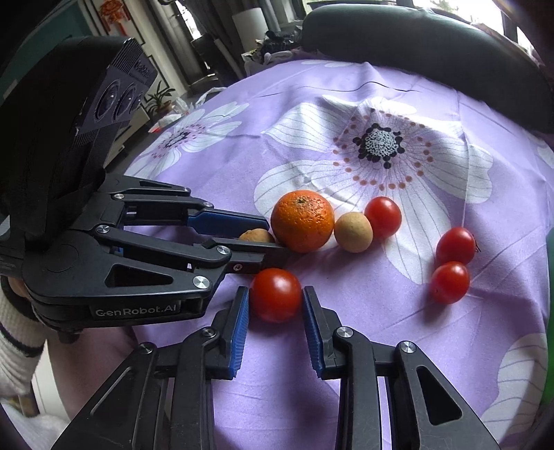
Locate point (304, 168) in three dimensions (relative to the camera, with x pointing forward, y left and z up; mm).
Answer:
(183, -25, 62)

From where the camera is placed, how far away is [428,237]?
129mm

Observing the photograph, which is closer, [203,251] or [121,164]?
[203,251]

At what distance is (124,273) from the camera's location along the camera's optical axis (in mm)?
66

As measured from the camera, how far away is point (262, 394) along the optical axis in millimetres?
88

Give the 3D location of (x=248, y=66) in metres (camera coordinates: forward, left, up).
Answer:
(0.565, 0.095, 0.598)

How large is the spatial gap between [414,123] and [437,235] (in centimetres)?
12.0

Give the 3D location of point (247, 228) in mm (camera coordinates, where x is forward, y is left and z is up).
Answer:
(151, 20, 7)

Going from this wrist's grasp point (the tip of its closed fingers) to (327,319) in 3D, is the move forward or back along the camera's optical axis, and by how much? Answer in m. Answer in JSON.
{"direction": "back", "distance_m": 0.040}

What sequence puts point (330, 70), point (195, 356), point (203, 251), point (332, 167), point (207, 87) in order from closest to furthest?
point (195, 356) < point (203, 251) < point (332, 167) < point (330, 70) < point (207, 87)

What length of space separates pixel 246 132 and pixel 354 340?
0.23m

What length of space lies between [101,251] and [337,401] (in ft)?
0.43

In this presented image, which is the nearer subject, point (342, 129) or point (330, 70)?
point (342, 129)

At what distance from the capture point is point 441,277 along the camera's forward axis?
0.318ft

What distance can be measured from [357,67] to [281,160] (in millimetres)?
399

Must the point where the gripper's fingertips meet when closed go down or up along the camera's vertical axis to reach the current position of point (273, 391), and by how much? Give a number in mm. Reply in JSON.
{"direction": "down", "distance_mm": 43}

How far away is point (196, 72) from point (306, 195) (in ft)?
8.48

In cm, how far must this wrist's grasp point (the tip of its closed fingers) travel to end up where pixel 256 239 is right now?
3.9

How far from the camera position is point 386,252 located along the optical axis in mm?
134

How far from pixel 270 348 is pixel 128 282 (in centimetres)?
8.2

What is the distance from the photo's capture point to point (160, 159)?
288 mm

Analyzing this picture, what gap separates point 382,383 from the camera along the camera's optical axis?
0.277 ft

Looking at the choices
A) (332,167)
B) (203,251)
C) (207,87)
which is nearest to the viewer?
(203,251)

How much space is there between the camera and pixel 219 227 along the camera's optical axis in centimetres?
14.3

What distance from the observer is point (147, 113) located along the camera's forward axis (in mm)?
1575

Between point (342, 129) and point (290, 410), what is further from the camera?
point (342, 129)

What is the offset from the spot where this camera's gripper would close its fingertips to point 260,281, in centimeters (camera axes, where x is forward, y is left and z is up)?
(-1.6, 1.0, 1.3)
